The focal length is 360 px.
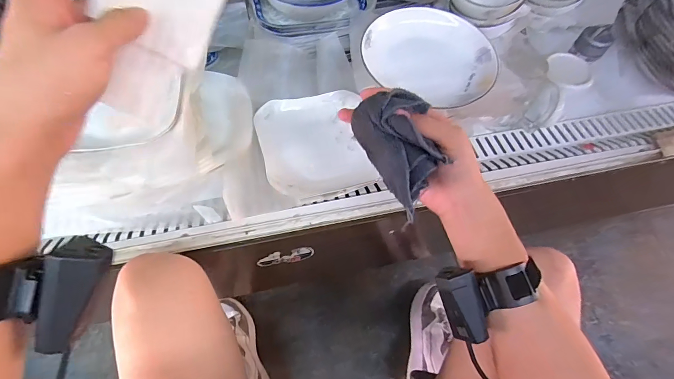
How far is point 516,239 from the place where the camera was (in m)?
0.359

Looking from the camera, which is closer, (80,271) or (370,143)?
(80,271)

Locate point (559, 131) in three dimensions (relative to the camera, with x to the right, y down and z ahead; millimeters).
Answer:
(372, -97, 601)

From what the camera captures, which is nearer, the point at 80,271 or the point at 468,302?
the point at 80,271

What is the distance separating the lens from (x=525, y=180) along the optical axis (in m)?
0.521

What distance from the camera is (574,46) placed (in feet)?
2.066

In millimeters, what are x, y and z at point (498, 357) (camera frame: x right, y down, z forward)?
(161, 167, 359)

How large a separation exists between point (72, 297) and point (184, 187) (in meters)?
0.283

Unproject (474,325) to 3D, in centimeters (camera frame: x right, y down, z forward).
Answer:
(12.9, 12.8, 33.8)

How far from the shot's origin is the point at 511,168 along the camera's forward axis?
21.47 inches

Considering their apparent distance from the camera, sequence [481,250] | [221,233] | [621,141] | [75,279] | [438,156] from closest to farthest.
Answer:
[75,279] < [438,156] < [481,250] < [221,233] < [621,141]

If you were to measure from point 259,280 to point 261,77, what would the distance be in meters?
0.560

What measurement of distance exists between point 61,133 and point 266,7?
1.472ft

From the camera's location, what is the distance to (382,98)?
324mm

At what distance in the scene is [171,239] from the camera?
46.7 cm

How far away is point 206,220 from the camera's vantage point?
486mm

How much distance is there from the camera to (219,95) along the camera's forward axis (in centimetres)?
56.0

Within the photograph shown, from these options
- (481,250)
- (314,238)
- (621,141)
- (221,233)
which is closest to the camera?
(481,250)

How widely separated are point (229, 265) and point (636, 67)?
36.39 inches

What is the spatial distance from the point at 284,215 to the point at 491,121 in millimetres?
378

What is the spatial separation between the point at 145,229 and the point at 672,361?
49.31 inches

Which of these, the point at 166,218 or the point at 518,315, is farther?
the point at 166,218

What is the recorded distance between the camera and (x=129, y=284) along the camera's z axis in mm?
372
